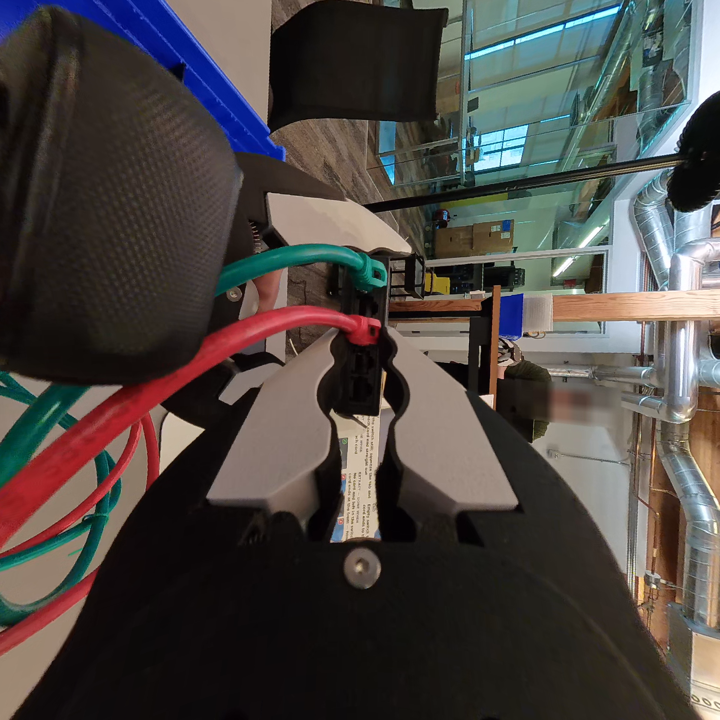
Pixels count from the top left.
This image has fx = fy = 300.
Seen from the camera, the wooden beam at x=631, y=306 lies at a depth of 2145 millimetres.
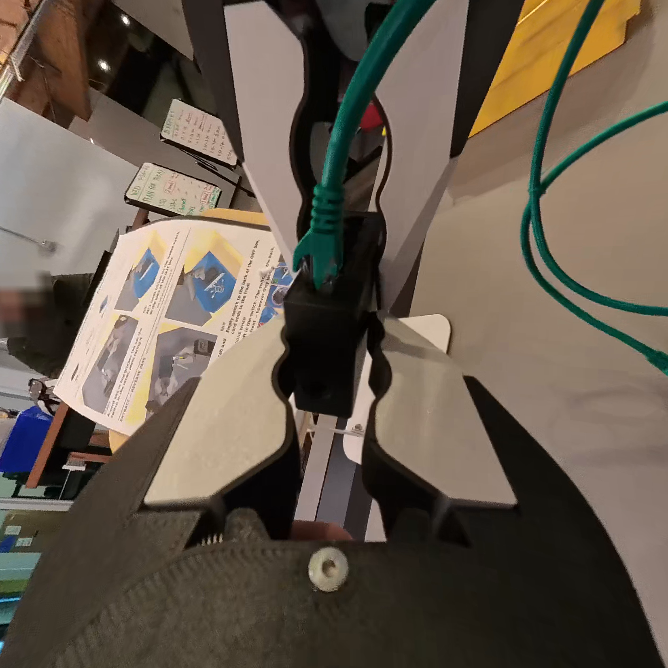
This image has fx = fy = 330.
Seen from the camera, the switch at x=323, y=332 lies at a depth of 103 millimetres.
